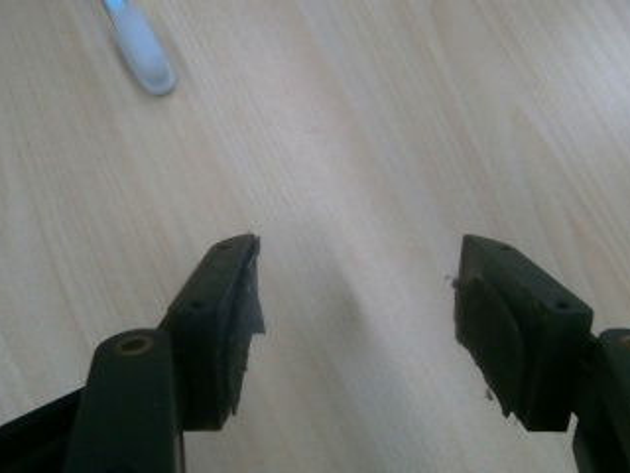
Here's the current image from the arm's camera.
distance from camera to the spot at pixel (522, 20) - 7 in
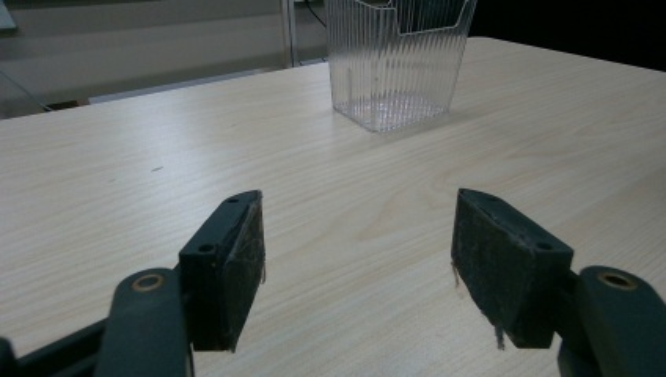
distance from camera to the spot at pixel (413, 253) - 7 in
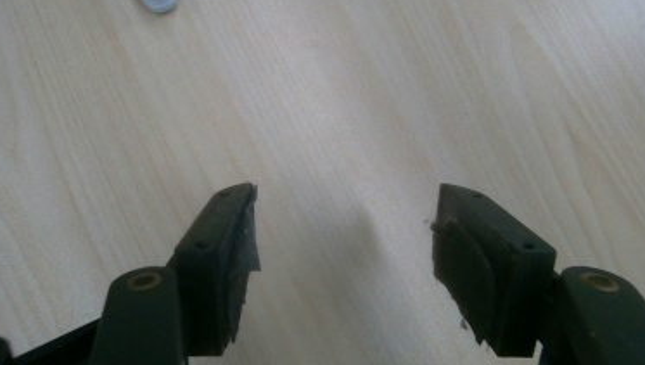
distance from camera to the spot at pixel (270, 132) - 5 in
